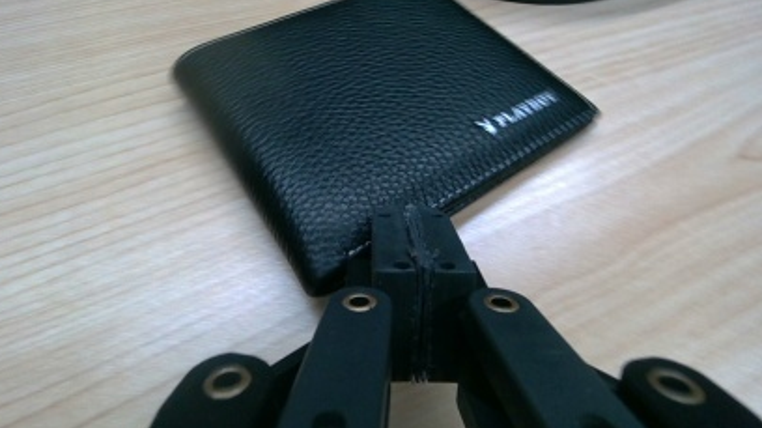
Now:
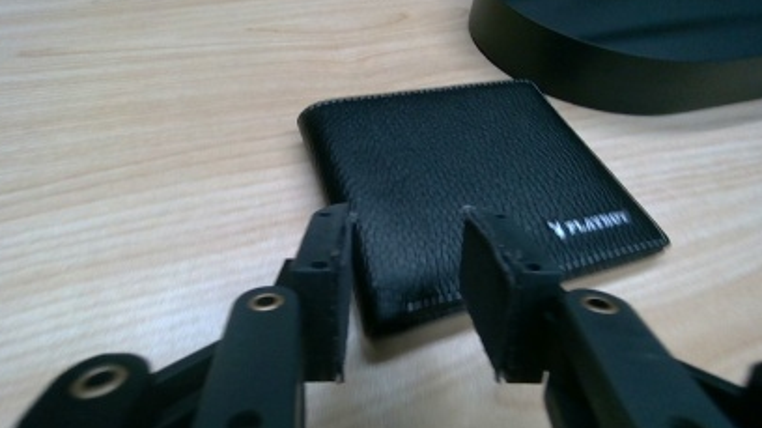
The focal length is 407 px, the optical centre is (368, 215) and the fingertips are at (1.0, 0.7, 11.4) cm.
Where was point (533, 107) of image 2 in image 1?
[434, 2]
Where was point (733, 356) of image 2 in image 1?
[653, 236]
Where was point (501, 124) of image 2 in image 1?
[403, 28]
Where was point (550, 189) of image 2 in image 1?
[471, 87]
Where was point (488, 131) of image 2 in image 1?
[390, 39]
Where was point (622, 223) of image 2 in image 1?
[550, 102]
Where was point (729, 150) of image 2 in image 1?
[663, 30]
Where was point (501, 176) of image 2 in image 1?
[416, 85]
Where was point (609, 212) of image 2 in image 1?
[535, 95]
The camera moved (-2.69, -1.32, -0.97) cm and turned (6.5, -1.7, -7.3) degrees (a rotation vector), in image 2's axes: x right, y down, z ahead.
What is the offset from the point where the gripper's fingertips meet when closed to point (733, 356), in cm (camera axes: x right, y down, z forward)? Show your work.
Match in image 1: (653, 236)
Lens distortion: small
Without the rotation = (653, 236) rotated by (-6.5, 1.7, 7.3) degrees = (668, 322)
Parallax in x = 668 − 733 = -65 px
Pixels from centre = 668 − 368 = 300 px
Depth = (focal length × move right − pixels from centre × move ahead) ÷ parallax = (407 × (-2.69) − 300 × (-0.97)) ÷ (-65) = (-1094.83 − (-291)) ÷ (-65) = -803.83 ÷ (-65) = 12.4 cm
Right of the camera = (x − centre x) × depth ÷ focal length = (733 − 368) × 12.4 ÷ 407 = 11.1 cm
Down from the camera = (y − centre y) × depth ÷ focal length = (356 − 215) × 12.4 ÷ 407 = 4.3 cm
Offset = (right, down, depth) − fingertips = (11.1, 4.3, 12.4) − (1.0, 0.7, 11.4) = (10.1, 3.6, 1.0) cm
Between the fingers? no
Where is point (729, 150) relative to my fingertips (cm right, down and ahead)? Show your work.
Match in image 1: (663, 30)
Lens distortion: small
Without the rotation = (663, 30) rotated by (-6.5, 1.7, 7.3) degrees = (688, 118)
Parallax in x = 688 − 729 = -41 px
Pixels from centre = 688 − 368 = 320 px
Depth = (focal length × move right − pixels from centre × move ahead) ÷ parallax = (407 × (-2.69) − 320 × (-0.97)) ÷ (-41) = (-1094.83 − (-310.4)) ÷ (-41) = -784.43 ÷ (-41) = 19.1 cm
Right of the camera ≈ 17.2 cm
Down from the camera ≈ -3.1 cm
Offset = (right, down, depth) − fingertips = (17.2, -3.1, 19.1) − (1.0, 0.7, 11.4) = (16.2, -3.8, 7.7) cm
Between the fingers? no
